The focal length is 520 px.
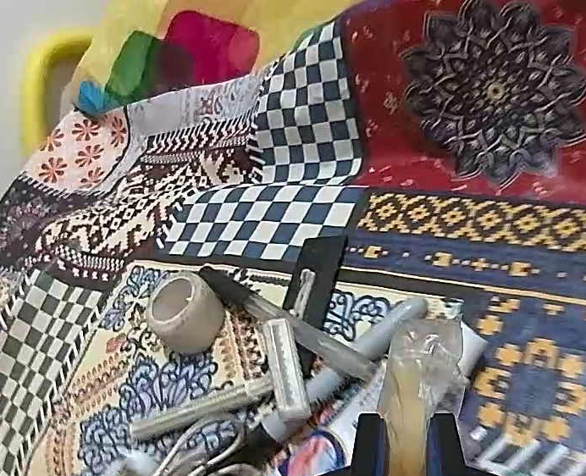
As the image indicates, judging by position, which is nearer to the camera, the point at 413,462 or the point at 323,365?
the point at 413,462

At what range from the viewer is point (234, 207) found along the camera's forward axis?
33.1 centimetres

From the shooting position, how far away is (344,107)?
1.190ft

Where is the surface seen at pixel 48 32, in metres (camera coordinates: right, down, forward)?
(-0.646, -0.533, 1.170)

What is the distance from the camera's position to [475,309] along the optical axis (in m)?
0.200

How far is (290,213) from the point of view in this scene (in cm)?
29.7

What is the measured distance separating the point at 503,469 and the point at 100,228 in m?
0.359

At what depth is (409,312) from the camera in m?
0.211

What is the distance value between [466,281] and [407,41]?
0.564 feet

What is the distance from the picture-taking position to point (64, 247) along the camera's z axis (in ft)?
1.363

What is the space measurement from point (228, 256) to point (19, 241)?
0.318 meters

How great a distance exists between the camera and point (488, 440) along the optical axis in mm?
164

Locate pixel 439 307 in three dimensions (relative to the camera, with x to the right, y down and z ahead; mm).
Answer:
(61, 28, 210)

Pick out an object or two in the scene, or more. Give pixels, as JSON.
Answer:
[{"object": "plastic wrapper", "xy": [425, 365]}]

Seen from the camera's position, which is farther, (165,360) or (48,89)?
(48,89)

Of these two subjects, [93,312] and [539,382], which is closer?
[539,382]

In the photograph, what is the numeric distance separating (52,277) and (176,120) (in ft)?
0.740

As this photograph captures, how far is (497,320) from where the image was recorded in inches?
7.57
